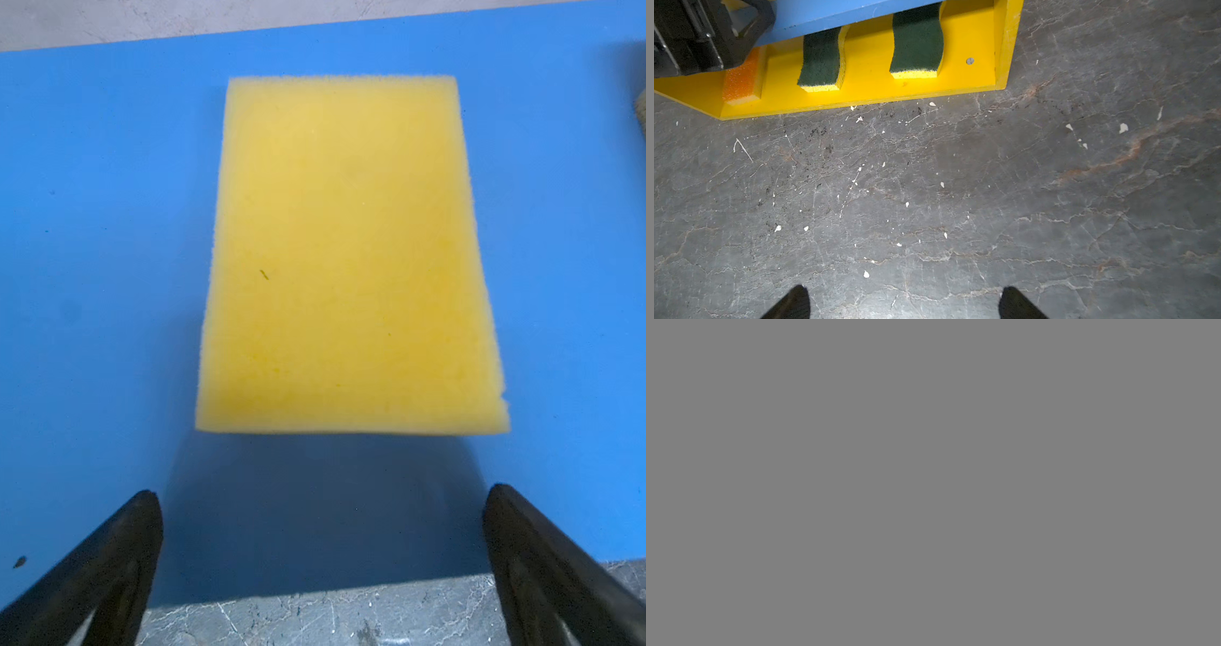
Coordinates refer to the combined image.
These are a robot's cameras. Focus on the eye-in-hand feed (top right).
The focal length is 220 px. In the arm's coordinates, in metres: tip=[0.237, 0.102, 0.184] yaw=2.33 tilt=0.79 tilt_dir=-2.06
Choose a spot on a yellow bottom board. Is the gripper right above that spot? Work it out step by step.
Yellow bottom board: pixel (869, 83)
Spot straight below the gripper: (949, 256)
Offset right in the image: about -0.103 m
Offset up in the image: about 0.227 m
Image right, in the arm's axes = (cos(yaw), sin(yaw)) = (cos(2.33), sin(2.33)) = (-0.688, 0.725)
Image up, in the arm's axes = (-sin(yaw), cos(yaw)) = (-0.725, -0.688)
Move = offset right * image right + offset up * image up = -0.103 * (-0.688, 0.725) + 0.227 * (-0.725, -0.688) = (-0.094, -0.231) m
New position = tip + move = (0.237, 0.102) + (-0.094, -0.231) = (0.143, -0.129) m
Length of the move = sqrt((-0.094)^2 + (-0.231)^2) = 0.249 m
Lined up (within 0.02 m)? 0.249 >= 0.02, so no
